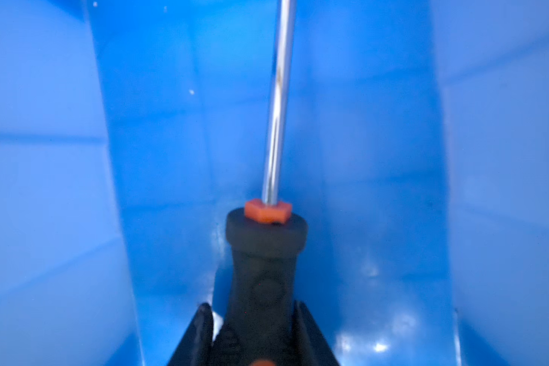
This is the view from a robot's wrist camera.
Question: Does this frame include the screwdriver?
Answer: Yes

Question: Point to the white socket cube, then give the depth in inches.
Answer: I don't see any white socket cube in this image.

